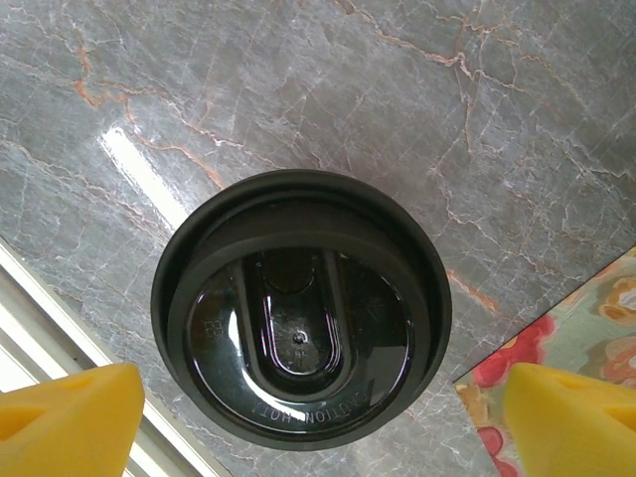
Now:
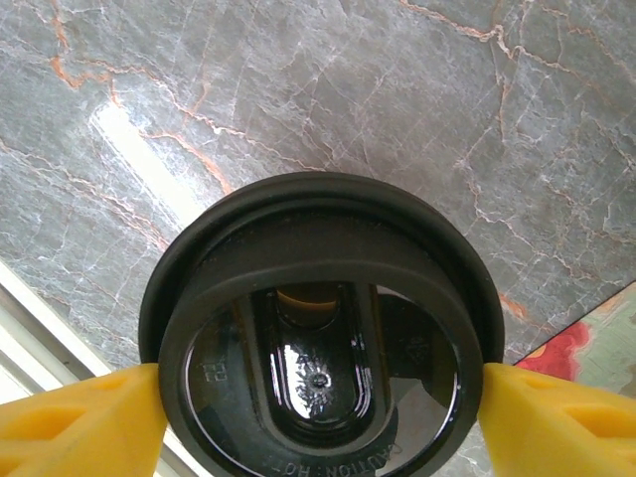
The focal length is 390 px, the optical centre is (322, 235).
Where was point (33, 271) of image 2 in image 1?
[50, 270]
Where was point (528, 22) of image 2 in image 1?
[485, 50]
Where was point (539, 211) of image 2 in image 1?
[504, 213]
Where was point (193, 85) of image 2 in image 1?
[197, 104]
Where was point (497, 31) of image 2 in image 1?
[459, 57]
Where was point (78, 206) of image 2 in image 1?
[93, 210]
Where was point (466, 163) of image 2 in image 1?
[438, 171]
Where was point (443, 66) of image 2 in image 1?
[414, 86]
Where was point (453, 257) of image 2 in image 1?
[411, 237]
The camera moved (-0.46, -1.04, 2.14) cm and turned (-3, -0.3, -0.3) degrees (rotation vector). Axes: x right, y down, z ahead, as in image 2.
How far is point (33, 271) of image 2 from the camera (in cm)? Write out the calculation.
Same point in image 1: (50, 270)
Lens distortion: small
Corrected for the turn = (50, 270) rotated by (3, 0.3, 0.3) degrees = (54, 248)
Parallax in y = 248 - 271 = -23 px
Pixels from centre = 248 - 235 = 13 px
Depth = (focal length * move down - pixels from centre * move ahead) / parallax = (390 * (-1.04) - 13 * 2.14) / (-23) = (-405.6 - 27.82) / (-23) = -433.42 / (-23) = 18.8 cm
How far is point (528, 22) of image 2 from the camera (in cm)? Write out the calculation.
Same point in image 1: (485, 50)
Lens distortion: small
Corrected for the turn = (485, 50) rotated by (3, 0.3, 0.3) degrees = (493, 25)
Parallax in x = 493 - 528 = -35 px
Pixels from centre = 493 - 322 = 171 px
Depth = (focal length * move right - pixels from centre * move ahead) / parallax = (390 * (-0.46) - 171 * 2.14) / (-35) = (-179.4 - 365.94) / (-35) = -545.34 / (-35) = 15.6 cm
